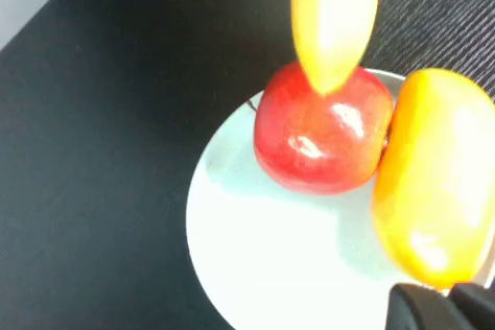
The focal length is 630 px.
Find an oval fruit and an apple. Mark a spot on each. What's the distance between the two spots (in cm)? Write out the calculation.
Oval fruit: pixel (441, 173), depth ~ 34.9 cm
Apple: pixel (322, 133), depth ~ 35.9 cm
Difference across the image ~ 6.7 cm
Depth difference = 35.9 - 34.9 = 1.0 cm
Straight-line distance = sqrt(difference across the image**2 + depth difference**2) = sqrt(6.7**2 + 1.0**2) = 6.8 cm
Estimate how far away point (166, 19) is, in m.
0.492
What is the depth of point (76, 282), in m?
0.458
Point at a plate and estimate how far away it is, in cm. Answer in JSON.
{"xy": [285, 288], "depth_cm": 40.6}
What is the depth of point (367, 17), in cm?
28.0
